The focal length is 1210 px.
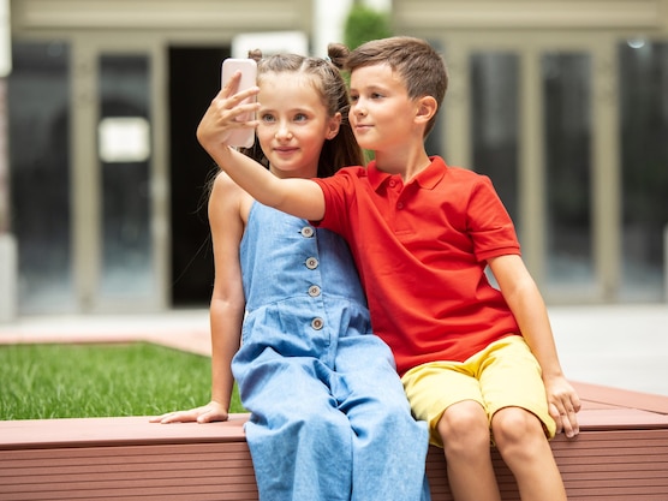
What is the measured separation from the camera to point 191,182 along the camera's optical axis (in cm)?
1397

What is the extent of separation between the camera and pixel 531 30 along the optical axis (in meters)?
12.5

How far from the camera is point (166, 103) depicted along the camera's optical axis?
476 inches

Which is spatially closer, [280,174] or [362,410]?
[362,410]

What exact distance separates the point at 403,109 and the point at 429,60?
7.1 inches

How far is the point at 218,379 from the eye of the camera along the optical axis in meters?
3.26

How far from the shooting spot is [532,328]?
123 inches

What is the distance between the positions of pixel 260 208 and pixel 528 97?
9548 mm

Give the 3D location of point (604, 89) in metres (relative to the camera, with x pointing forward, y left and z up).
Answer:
(12.62, -2.83, 1.68)

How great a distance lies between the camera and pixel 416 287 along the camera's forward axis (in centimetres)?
317

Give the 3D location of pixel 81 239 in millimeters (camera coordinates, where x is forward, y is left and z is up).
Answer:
(11994, 2498, 107)

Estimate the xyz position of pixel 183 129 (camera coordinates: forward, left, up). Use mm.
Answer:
(13883, 1726, 1389)

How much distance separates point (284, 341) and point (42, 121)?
9.39 meters

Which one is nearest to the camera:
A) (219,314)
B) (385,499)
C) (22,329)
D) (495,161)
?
(385,499)

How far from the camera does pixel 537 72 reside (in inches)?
492

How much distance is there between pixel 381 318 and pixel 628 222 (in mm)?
9958

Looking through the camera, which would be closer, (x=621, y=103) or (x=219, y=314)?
(x=219, y=314)

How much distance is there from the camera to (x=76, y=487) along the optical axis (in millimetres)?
2846

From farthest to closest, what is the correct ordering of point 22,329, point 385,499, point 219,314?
point 22,329 > point 219,314 > point 385,499

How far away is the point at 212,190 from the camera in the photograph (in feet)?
11.2

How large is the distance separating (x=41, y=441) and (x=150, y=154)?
944 cm

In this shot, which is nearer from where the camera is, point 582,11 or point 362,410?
point 362,410

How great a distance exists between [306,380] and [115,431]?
0.48 metres
